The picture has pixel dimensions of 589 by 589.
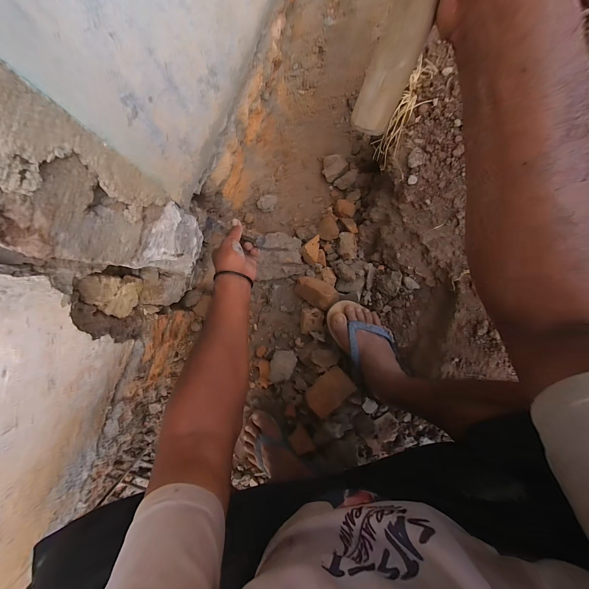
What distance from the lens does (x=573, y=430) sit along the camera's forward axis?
171 millimetres

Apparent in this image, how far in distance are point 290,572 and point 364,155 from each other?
2.566ft

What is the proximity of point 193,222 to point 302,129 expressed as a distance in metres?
0.496

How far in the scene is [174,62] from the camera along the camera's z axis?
31.3 cm

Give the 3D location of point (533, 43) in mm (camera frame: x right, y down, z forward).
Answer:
(130, -136, 145)

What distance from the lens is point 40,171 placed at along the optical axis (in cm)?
17.1

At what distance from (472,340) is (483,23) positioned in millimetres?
491

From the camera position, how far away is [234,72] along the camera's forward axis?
458 mm

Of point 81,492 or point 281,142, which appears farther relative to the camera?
point 281,142

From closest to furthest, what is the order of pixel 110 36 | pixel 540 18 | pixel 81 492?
1. pixel 540 18
2. pixel 110 36
3. pixel 81 492

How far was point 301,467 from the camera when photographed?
63.1 centimetres

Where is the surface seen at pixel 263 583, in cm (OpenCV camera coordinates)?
(-2.4, 22.1, 20.3)

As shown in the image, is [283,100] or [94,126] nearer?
[94,126]

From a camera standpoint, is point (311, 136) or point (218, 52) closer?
point (218, 52)

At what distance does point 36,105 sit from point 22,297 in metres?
0.174

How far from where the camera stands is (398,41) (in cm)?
18.3

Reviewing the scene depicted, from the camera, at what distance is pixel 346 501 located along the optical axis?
1.044 feet

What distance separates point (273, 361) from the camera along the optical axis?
0.648 meters

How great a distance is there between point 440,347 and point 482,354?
2.86 inches

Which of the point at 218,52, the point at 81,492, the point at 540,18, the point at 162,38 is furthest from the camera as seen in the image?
the point at 81,492

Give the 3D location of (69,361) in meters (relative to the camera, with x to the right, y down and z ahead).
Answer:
(-0.288, 0.086, 0.341)

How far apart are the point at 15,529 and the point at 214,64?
0.708 m

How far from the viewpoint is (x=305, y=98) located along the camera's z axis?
2.378 ft
